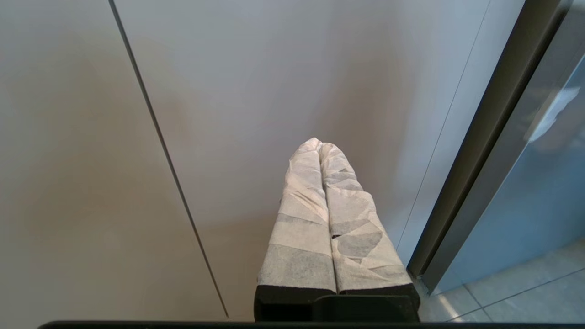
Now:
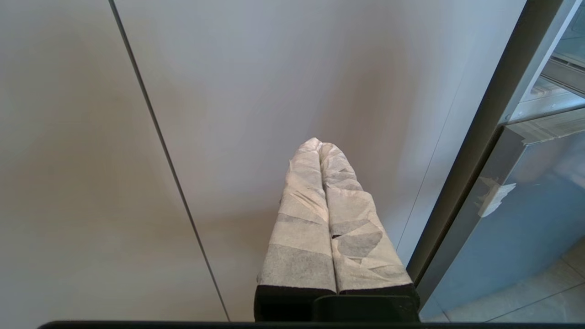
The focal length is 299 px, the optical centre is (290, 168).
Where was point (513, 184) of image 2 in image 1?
[577, 86]
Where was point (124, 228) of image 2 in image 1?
[47, 96]
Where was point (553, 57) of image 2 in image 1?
out of view
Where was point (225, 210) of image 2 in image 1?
[197, 90]
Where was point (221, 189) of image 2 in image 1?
[190, 49]
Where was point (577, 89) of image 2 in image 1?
out of view
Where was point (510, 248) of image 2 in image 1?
[550, 199]
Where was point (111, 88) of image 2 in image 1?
out of view
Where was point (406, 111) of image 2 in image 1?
out of view
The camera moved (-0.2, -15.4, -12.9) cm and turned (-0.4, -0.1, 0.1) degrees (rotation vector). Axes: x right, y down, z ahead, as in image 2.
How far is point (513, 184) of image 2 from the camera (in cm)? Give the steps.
Match in image 1: (577, 86)
Lens distortion: small
Without the rotation = (577, 86) rotated by (0.4, 0.1, -0.1) degrees = (578, 83)
Disparity in y = 83 - 184 = -101 px
Pixels from centre = 83 - 168 = -85 px
Depth = (focal length · move down - pixels from centre · move ahead) / disparity = (299 · (-15.4) - (-85) · (-12.9)) / (-101) = (-4604.6 - 1096.5) / (-101) = -5701.1 / (-101) = 56.4 cm
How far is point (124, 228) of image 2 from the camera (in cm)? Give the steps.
Match in image 1: (47, 96)
Lens distortion: small
Without the rotation = (47, 96) rotated by (0.4, 0.1, -0.1) degrees = (47, 94)
Disparity in y = 94 - 228 = -134 px
Pixels from centre = 94 - 168 = -74 px
Depth = (focal length · move down - pixels from centre · move ahead) / disparity = (299 · (-15.4) - (-74) · (-12.9)) / (-134) = (-4604.6 - 954.6) / (-134) = -5559.2 / (-134) = 41.5 cm
